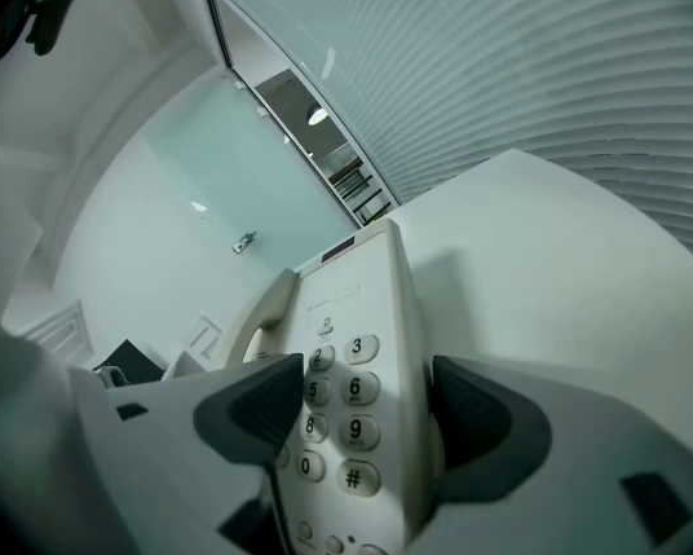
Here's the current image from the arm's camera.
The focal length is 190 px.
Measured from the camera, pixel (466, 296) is 13.6 cm away.
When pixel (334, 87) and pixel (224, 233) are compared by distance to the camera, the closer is pixel (334, 87).
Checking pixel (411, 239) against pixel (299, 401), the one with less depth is pixel (299, 401).
